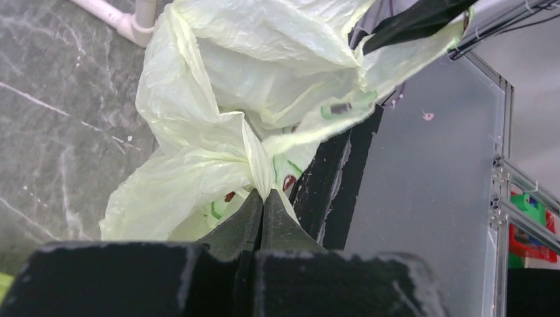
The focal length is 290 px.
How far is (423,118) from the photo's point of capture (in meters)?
0.679

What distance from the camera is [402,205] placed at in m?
0.589

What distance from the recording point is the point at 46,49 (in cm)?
38.5

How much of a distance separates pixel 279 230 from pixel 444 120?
75.3 cm

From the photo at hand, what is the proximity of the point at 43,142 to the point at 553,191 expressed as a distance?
1.181 metres

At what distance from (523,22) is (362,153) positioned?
1.765ft

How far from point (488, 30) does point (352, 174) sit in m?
0.531

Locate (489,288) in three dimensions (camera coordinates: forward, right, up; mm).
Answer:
(646, 469, -292)

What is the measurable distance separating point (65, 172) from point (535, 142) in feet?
4.723

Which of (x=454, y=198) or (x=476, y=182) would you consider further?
(x=476, y=182)

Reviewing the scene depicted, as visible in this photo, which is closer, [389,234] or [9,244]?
[9,244]

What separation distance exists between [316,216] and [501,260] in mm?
519

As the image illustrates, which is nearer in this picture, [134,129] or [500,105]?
[134,129]

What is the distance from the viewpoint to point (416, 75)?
706 millimetres

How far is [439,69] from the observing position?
2.475 ft

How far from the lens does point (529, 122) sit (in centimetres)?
103.5

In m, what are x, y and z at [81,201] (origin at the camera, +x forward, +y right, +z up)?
(0.363, -0.250, -0.054)

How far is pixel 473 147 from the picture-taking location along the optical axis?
743 millimetres

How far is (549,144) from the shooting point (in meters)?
1.091

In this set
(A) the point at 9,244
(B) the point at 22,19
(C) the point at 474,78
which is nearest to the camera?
(A) the point at 9,244

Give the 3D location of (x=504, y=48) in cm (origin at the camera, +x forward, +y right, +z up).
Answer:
(85.2, 66.1, 32.4)

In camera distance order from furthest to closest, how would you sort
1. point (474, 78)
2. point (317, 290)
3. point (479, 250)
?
1. point (474, 78)
2. point (479, 250)
3. point (317, 290)

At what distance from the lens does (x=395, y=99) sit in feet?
2.136
